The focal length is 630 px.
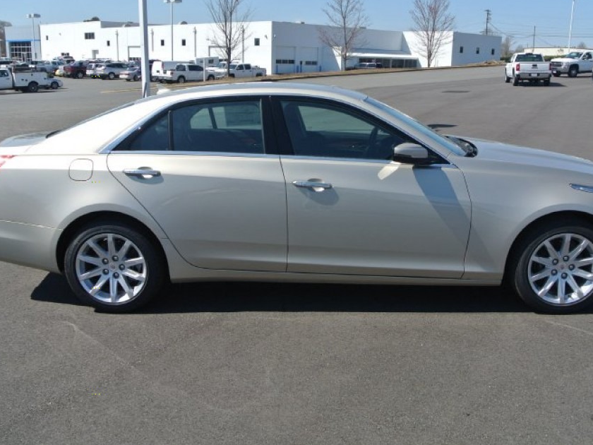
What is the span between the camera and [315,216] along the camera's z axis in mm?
4518

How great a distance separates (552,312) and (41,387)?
354 centimetres

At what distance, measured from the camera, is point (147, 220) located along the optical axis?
4627 millimetres

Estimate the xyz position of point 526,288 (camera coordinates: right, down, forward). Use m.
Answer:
(1.69, 0.49, 4.62)

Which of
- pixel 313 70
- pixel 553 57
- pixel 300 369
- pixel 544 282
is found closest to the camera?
pixel 300 369

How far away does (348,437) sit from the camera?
10.6ft

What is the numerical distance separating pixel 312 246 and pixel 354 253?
308 mm

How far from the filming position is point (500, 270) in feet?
15.0

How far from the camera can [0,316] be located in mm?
4807

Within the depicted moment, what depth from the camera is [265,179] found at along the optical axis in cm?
453

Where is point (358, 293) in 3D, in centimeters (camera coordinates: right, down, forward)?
(52, 58, 521)

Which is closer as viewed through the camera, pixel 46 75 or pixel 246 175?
pixel 246 175

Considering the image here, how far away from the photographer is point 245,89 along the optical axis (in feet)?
15.8

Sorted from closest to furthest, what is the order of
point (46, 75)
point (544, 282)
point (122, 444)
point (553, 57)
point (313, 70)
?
point (122, 444) → point (544, 282) → point (46, 75) → point (553, 57) → point (313, 70)

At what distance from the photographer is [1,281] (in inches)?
219

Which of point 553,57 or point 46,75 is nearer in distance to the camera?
point 46,75

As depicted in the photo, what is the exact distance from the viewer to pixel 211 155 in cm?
467

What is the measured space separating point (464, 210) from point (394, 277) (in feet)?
2.30

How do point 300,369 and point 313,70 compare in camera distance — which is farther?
point 313,70

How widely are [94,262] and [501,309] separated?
3113mm

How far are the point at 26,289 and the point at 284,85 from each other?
9.04 ft

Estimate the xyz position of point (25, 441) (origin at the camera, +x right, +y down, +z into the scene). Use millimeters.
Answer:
(-1366, 1100, 3243)

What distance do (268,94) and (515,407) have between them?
9.00 feet
